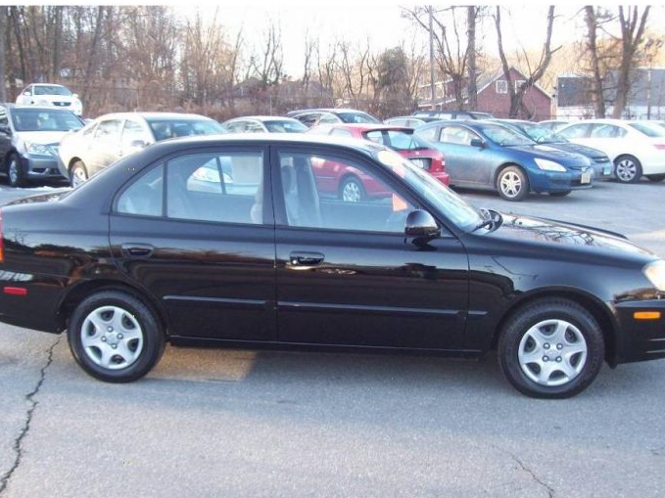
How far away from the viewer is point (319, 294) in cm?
466

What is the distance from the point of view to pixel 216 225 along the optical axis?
15.7ft

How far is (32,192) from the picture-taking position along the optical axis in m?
14.2

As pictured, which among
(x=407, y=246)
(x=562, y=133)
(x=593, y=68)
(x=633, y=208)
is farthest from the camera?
(x=593, y=68)

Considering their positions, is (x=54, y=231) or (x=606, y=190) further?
(x=606, y=190)

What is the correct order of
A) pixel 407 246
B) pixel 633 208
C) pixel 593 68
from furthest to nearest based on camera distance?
pixel 593 68 → pixel 633 208 → pixel 407 246

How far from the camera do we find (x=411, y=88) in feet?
151

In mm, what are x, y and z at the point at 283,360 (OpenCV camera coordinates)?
(-358, 816, 5324)

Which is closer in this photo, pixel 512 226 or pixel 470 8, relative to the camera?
pixel 512 226

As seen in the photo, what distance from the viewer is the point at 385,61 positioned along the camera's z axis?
45.1 m

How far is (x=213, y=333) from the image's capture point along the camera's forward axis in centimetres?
483

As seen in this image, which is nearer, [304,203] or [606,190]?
[304,203]

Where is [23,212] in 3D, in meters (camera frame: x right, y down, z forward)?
(-2.12, -0.25, 4.99)

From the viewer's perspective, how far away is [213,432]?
13.6 feet

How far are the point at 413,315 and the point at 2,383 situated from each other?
2.76 m

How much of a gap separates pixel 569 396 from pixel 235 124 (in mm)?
13241

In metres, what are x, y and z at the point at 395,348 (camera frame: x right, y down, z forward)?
(0.41, 0.65, 4.73)

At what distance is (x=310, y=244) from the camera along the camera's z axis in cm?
466

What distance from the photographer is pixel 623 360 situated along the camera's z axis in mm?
4699

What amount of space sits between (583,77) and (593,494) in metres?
39.8

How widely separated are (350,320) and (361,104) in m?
38.7

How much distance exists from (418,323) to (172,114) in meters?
9.77

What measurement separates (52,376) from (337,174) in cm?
238
